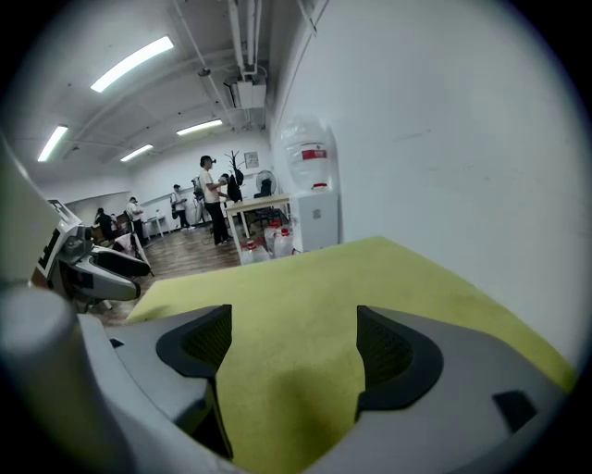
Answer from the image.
What distance separates the spot at pixel [379, 322] from the camera?

7.8 cm

Which is the more faraway one, the spot at pixel [344, 180] or the spot at pixel [247, 139]?

the spot at pixel [247, 139]

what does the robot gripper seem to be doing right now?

it's holding its jaws open over an empty patch of the yellow-green surface.

Depth reading at the spot near [324, 286]?

20.5 cm

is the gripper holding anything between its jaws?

no, there's nothing between the jaws.

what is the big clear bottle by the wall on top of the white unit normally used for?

it's normally used to supply drinking water from a dispenser.

Is the spot at pixel [282, 333] out past 30 cm from the camera?

no

